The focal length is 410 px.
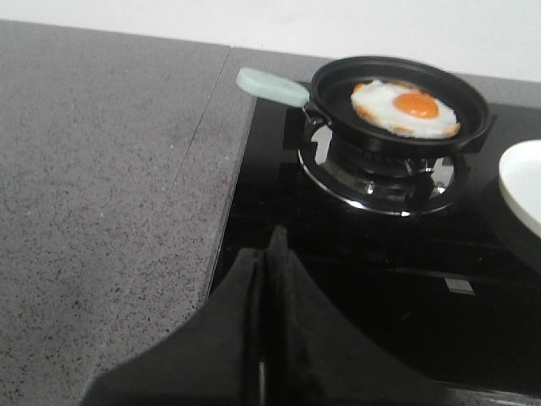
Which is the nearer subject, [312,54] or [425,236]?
[425,236]

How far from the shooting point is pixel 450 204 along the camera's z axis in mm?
399

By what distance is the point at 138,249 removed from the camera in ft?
1.122

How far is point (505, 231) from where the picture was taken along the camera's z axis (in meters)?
0.384

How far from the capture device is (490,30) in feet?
2.060

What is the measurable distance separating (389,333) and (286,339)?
243 mm

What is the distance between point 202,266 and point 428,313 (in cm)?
17.7

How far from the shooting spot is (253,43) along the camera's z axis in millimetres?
671

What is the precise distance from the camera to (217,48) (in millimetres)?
658

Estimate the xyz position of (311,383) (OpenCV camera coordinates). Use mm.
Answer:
(6, 29, 60)

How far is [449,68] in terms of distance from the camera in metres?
0.671

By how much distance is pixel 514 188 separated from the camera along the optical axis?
0.419 m

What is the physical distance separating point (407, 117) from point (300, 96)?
11.3 centimetres

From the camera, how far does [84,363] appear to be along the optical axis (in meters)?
0.269

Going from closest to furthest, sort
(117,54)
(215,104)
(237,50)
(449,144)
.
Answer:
(449,144) < (215,104) < (117,54) < (237,50)

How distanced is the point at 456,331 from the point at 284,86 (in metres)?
0.226

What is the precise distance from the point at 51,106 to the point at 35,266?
244mm

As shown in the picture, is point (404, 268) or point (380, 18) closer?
point (404, 268)

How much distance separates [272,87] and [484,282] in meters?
0.231

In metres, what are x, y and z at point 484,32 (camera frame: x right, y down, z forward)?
(0.322, -0.229, 0.631)

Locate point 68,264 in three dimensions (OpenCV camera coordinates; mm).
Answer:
(-159, 63, 326)

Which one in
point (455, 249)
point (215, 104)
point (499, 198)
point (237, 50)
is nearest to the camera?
point (455, 249)

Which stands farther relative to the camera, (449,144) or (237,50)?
(237,50)
